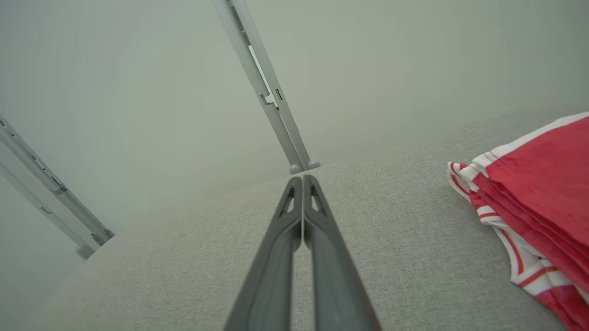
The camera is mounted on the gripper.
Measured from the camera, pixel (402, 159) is 0.364 m away.
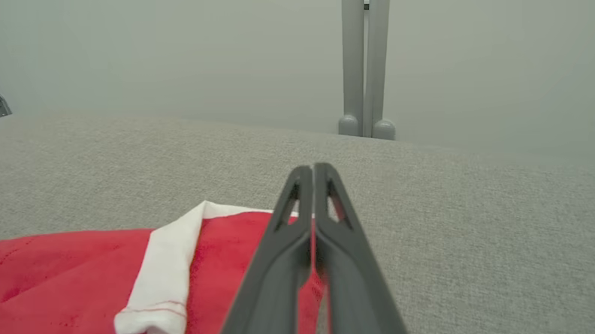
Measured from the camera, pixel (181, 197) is 0.310 m away.
